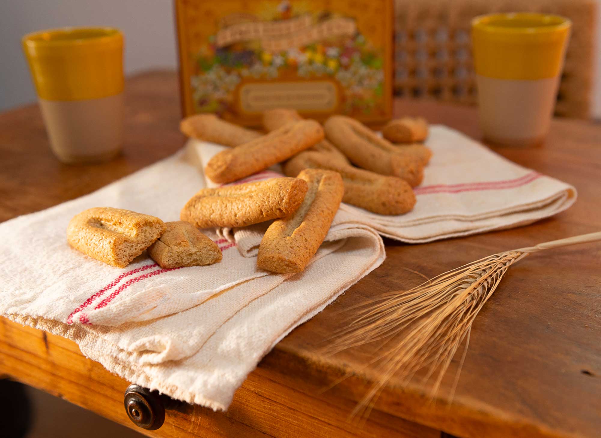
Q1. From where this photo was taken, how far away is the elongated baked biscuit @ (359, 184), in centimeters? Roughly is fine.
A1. approximately 60 centimeters

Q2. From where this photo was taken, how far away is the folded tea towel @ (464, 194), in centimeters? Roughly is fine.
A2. approximately 62 centimeters

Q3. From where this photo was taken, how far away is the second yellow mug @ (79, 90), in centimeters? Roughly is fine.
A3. approximately 69 centimeters

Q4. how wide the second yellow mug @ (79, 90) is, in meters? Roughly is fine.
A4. approximately 0.07 meters

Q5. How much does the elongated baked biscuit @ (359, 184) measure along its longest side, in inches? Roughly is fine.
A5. approximately 3 inches

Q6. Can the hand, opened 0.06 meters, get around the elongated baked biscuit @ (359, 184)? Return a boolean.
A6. true

